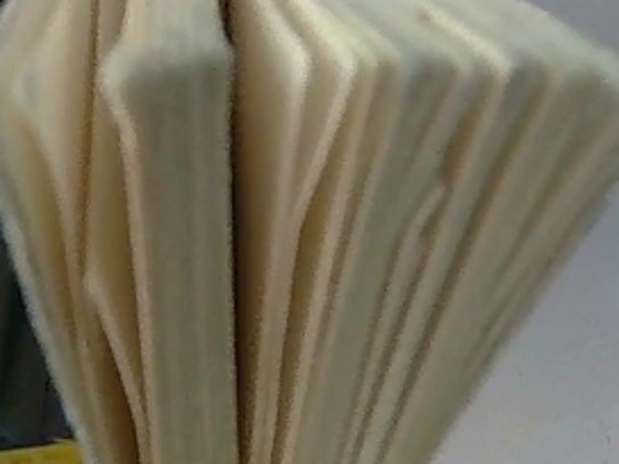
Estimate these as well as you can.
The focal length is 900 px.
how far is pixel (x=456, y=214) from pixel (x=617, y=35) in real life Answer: The distance is about 0.208 m.
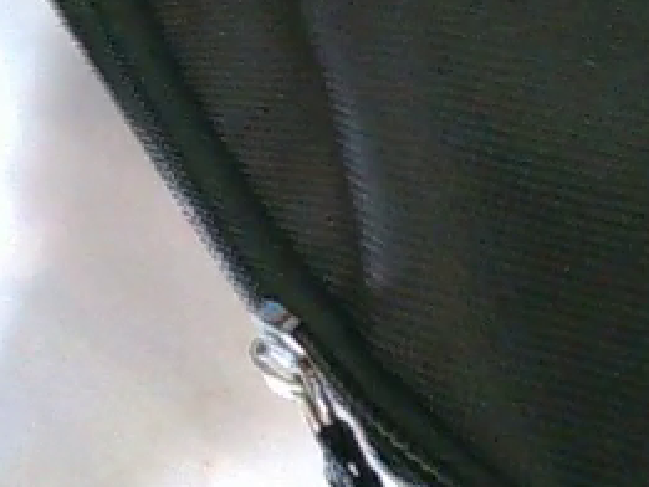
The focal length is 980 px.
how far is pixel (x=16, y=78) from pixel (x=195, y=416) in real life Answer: The distance is about 0.121 m.
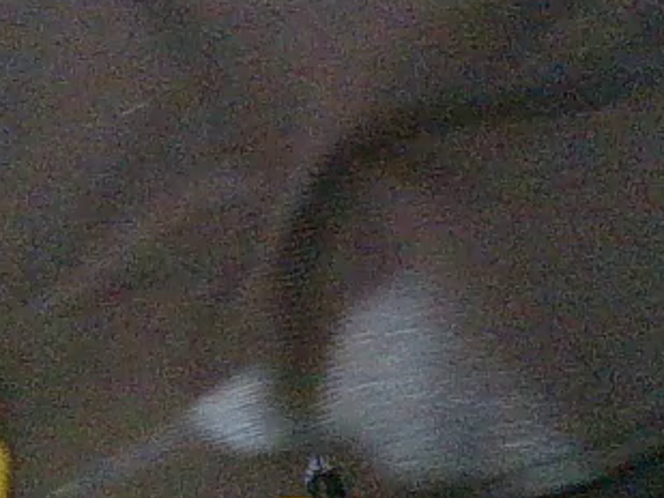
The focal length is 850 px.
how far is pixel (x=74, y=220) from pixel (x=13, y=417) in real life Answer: The distance is about 0.037 m.
